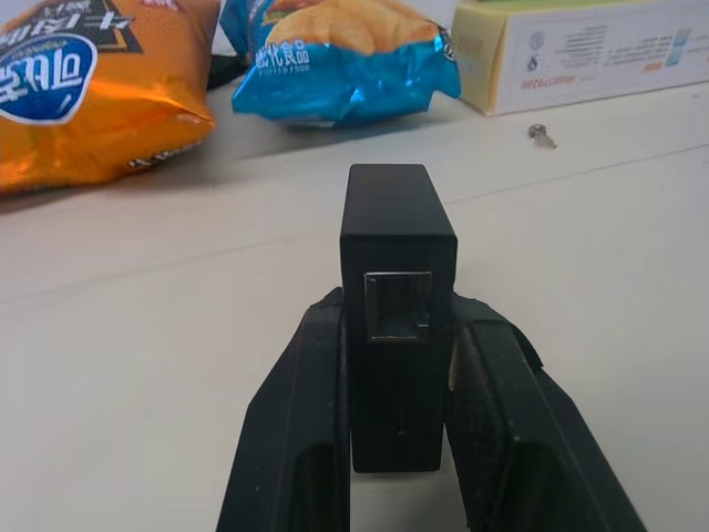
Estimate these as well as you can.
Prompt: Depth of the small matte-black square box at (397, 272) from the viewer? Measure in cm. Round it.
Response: about 8 cm

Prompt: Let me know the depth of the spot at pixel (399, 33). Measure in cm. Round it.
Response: about 24 cm

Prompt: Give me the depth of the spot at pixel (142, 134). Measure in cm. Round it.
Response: about 20 cm

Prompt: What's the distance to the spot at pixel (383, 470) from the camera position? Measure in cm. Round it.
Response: about 9 cm

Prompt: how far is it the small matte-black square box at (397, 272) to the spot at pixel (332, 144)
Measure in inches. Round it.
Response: about 8 in

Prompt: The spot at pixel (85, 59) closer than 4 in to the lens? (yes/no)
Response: no

